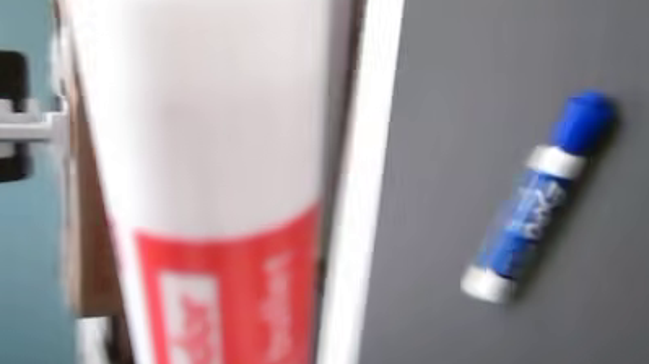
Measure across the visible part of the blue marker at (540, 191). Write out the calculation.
Real span ≈ 12.7 cm
Edges: (479, 298), (597, 93)
Apparent span = sqrt((597 - 479)^2 + (298 - 93)^2) = 237 px
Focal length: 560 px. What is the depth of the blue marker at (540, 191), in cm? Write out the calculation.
Distance = focal length * real span / apparent span = 560 * 12.7 / 237 = 30.0 cm
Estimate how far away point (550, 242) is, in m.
0.30
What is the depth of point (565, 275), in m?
0.29
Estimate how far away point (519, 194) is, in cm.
31.3
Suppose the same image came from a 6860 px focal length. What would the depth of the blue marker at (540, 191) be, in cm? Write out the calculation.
Distance = focal length * real span / apparent span = 6860 * 12.7 / 237 = 367.6 cm
